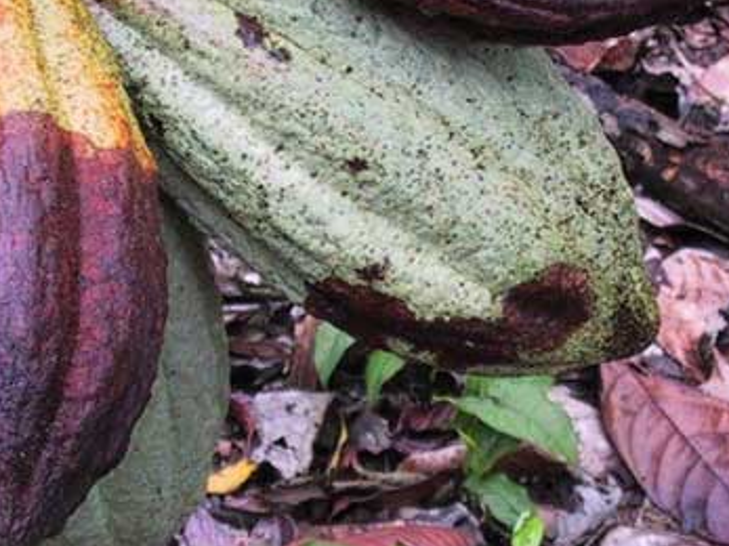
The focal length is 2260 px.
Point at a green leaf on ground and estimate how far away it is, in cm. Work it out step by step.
Location: (522, 412)
Edges: (465, 383), (576, 442)
Apparent span = sqrt((576 - 465)^2 + (442 - 383)^2) = 126 px
Real span: about 5.0 cm
Distance = focal length * real span / apparent span = 2260 * 5.0 / 126 = 89.7 cm
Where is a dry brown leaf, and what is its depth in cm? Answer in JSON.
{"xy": [698, 458], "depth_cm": 91.9}
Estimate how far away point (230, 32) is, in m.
0.655
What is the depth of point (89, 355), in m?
0.604
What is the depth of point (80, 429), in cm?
60.5
